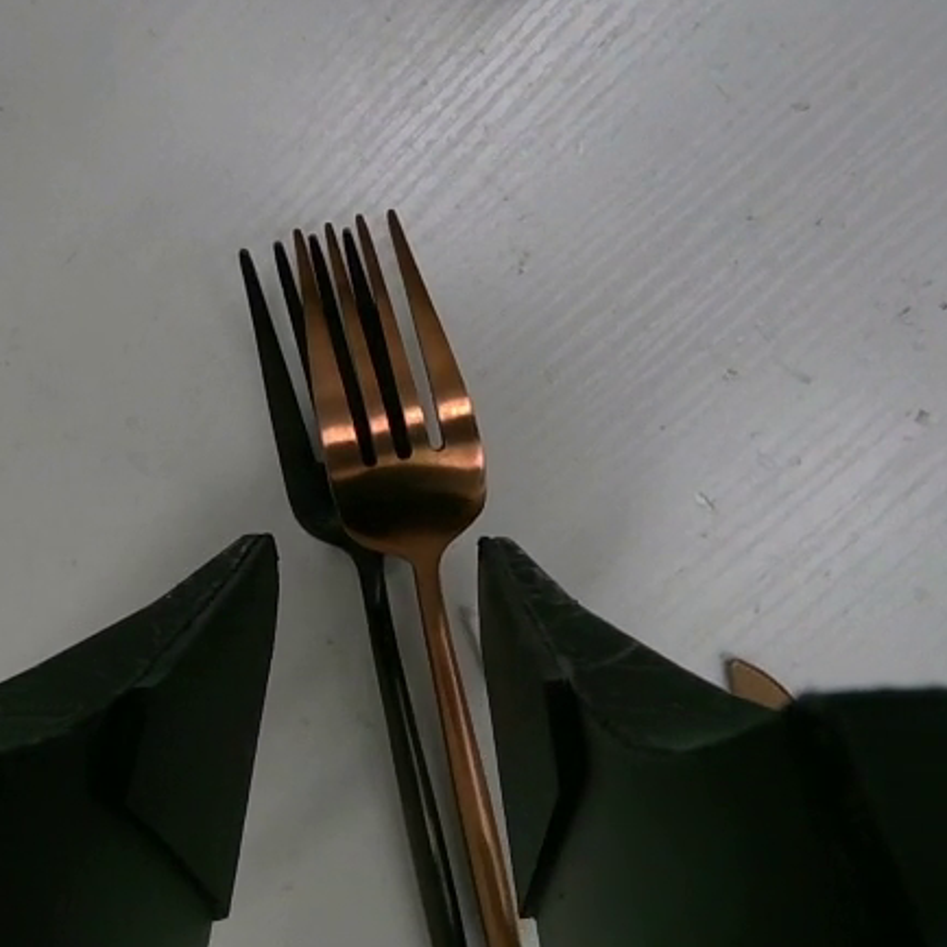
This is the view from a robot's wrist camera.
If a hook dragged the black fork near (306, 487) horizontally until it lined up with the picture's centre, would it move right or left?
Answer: Right.
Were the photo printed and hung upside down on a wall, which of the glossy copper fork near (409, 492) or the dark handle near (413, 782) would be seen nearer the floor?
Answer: The glossy copper fork.
